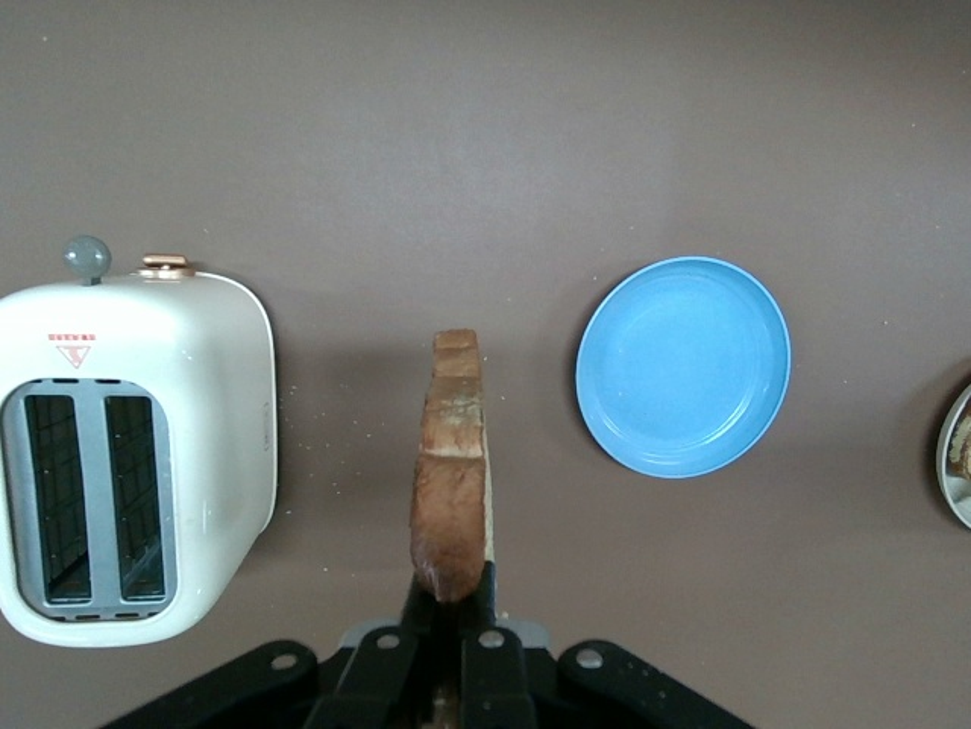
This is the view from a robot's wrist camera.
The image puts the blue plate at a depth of 53 cm.
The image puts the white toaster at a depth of 36 cm.
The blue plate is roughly 20 cm across.
